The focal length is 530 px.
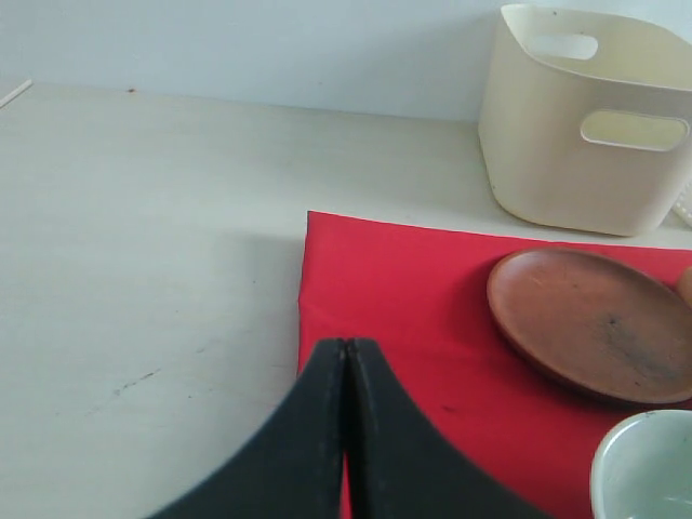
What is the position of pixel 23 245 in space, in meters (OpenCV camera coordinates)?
(-0.246, 0.008, 0.413)

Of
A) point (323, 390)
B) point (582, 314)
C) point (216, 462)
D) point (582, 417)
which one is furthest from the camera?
point (582, 314)

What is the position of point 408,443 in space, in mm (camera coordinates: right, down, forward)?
(9, 29, 76)

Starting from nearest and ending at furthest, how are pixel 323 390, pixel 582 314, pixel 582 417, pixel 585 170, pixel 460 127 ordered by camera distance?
pixel 323 390, pixel 582 417, pixel 582 314, pixel 585 170, pixel 460 127

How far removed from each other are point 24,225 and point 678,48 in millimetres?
618

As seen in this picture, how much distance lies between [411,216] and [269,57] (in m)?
0.29

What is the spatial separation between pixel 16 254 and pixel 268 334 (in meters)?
0.21

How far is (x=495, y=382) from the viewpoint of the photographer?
329 millimetres

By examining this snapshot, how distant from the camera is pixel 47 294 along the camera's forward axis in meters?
0.37

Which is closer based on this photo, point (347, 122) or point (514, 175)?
point (514, 175)

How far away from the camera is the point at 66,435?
288 millimetres

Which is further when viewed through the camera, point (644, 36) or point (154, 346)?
point (644, 36)

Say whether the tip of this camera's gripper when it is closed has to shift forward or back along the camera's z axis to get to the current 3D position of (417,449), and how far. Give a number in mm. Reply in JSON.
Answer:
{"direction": "back", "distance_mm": 45}

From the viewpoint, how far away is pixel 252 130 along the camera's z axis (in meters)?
0.61

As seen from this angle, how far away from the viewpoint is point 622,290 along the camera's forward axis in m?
0.39

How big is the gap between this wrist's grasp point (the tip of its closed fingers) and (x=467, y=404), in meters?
0.22

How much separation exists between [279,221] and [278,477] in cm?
40.5

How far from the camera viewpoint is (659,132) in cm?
51.1

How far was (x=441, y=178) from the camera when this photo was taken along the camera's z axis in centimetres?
55.4

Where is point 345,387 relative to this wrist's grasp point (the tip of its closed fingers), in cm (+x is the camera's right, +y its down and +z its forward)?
(-0.1, -0.5, -2.4)

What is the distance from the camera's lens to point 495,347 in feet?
1.16

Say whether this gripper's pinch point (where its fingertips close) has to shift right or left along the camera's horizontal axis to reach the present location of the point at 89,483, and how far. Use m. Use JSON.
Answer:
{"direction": "left", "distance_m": 0.128}

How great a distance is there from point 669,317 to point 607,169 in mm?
134

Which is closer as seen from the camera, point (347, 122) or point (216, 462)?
point (216, 462)

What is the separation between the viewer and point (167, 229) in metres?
0.44

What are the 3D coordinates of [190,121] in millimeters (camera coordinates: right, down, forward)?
(-176, -131, 615)

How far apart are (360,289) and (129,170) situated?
0.899 ft
